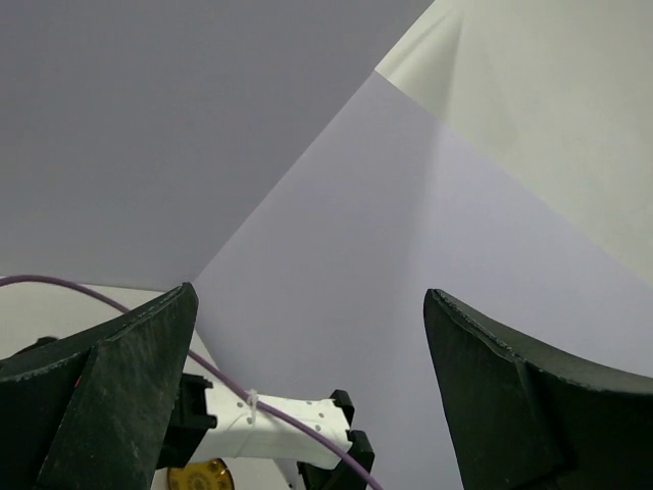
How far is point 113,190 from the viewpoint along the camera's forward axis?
33.23 inches

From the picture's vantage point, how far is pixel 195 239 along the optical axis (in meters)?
1.116

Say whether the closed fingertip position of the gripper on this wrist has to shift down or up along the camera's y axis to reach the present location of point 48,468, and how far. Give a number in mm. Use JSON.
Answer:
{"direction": "down", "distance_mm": 23}

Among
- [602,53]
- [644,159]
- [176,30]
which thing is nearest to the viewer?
[176,30]

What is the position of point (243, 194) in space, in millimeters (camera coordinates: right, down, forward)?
(-228, -148, 1115)

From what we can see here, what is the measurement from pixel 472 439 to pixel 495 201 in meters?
0.895

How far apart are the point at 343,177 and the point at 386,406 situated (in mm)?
592

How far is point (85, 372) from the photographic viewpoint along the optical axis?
0.082 meters

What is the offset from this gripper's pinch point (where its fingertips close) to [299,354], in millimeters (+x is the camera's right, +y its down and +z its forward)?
(-61, 263, 898)

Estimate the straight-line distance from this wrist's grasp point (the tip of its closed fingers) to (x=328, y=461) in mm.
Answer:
400

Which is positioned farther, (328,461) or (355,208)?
(355,208)

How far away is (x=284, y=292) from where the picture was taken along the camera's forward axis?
1.102 m

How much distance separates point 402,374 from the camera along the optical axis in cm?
92.5

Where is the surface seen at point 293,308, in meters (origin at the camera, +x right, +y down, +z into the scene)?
(-0.085, 0.165, 1.080)

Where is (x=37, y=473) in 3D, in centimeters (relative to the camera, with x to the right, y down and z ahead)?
(-5.2, 4.1, 7.2)

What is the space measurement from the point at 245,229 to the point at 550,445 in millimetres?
1171

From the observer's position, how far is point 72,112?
68.4 centimetres

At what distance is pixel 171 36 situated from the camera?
69.8cm

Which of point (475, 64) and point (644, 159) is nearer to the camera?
point (644, 159)

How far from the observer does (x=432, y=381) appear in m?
0.895

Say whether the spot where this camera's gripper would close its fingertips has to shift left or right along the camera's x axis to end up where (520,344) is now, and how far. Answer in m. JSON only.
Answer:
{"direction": "right", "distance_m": 0.051}

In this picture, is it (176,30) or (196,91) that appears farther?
(196,91)

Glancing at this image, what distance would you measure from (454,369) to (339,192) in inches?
38.82

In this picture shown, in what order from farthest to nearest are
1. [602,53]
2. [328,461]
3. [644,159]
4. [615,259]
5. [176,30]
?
[602,53] > [644,159] > [615,259] > [176,30] > [328,461]

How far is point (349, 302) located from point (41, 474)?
0.954 meters

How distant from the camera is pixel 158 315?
0.382ft

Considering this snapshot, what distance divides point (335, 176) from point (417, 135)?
242mm
